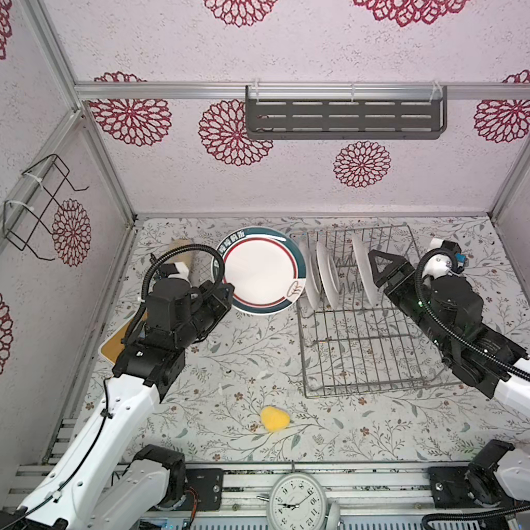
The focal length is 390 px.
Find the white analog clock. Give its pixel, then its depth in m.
(297, 501), 0.709 m
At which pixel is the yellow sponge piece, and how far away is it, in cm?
(274, 419), 82.8 cm
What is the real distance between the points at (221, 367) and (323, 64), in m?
0.756
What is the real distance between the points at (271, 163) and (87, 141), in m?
0.494
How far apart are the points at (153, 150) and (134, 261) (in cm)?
32.3
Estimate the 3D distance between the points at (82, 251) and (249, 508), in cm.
73.9
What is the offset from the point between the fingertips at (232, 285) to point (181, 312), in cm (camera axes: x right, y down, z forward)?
-4.6, 2.4, -19.7
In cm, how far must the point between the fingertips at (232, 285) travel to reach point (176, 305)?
21.4
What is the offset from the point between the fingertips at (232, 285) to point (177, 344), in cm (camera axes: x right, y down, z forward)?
-5.3, 7.4, -19.5
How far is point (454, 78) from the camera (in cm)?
94.3
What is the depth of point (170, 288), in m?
0.594
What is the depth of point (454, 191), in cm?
123.0
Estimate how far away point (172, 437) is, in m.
0.824
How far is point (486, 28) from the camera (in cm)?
85.6
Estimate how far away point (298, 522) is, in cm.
69.1
